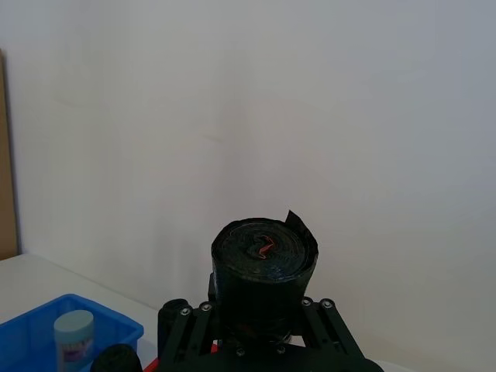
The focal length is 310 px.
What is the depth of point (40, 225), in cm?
74.0
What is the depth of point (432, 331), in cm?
37.2
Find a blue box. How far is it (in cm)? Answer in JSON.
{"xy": [26, 336], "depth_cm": 45.2}
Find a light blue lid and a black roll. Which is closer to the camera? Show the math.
Light blue lid: at (73, 327), depth ≈ 41.5 cm
Black roll: at (264, 257), depth ≈ 11.6 cm
Compare the depths: 11.6 < 41.5
Closer to the camera: black roll
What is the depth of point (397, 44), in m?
0.348
